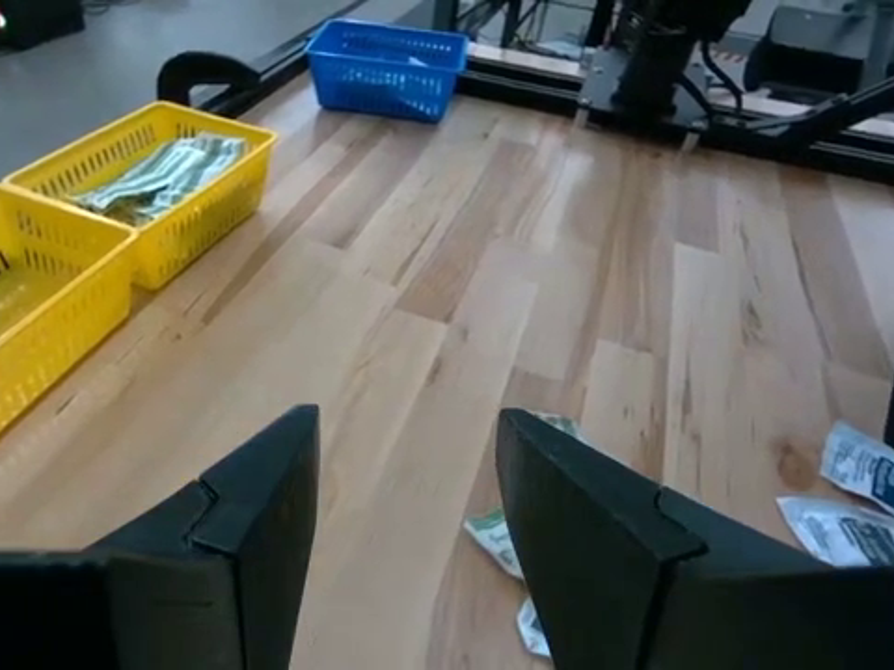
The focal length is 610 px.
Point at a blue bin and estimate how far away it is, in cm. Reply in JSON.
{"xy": [386, 67], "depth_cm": 57.6}
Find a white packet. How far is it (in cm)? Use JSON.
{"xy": [887, 475], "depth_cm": 31.1}
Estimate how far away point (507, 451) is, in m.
0.100
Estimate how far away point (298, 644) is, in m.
0.235
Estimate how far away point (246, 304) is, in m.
0.390
